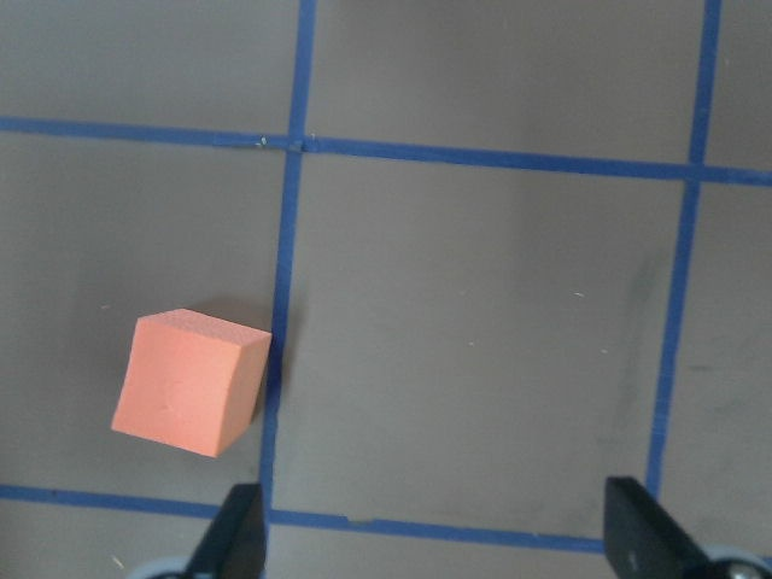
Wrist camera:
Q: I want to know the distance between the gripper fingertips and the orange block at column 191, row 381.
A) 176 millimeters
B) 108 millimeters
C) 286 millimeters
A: A) 176 millimeters
